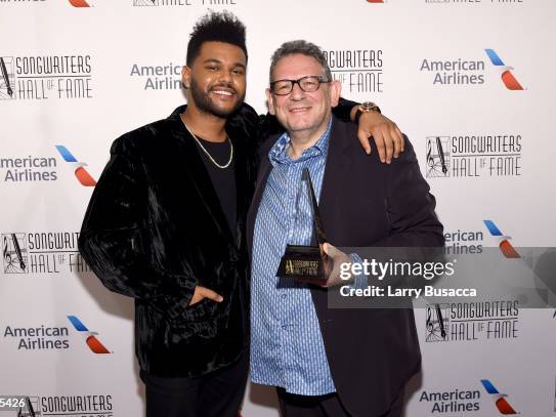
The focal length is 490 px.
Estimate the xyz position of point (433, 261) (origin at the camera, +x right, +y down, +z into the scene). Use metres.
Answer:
(0.50, 0.17, 1.56)

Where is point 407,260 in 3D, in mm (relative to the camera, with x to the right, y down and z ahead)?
(395, 160, 1502)

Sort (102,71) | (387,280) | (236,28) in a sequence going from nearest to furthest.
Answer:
1. (387,280)
2. (236,28)
3. (102,71)

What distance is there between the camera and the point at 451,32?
2.44 metres

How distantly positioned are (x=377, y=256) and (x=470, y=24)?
158cm

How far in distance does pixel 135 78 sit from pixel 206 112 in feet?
2.47

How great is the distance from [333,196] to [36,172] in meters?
1.64

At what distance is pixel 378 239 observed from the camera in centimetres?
157

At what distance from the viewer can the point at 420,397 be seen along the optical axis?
2624mm

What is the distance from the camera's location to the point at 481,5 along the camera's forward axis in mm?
2438

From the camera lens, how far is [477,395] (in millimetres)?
2648

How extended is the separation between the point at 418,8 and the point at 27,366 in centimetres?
269

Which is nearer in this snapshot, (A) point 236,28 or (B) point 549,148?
(A) point 236,28

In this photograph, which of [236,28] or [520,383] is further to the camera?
[520,383]

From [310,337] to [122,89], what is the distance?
157 cm

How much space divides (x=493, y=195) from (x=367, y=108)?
1117mm

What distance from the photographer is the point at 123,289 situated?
65.2 inches

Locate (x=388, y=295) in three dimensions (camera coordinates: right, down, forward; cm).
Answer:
(35, 27, 154)

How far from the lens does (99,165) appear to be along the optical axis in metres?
2.41

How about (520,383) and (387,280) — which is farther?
(520,383)

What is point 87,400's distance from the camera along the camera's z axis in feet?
8.33

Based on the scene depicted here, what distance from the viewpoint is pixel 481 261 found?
257 centimetres

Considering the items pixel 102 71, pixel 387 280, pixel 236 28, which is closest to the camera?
pixel 387 280
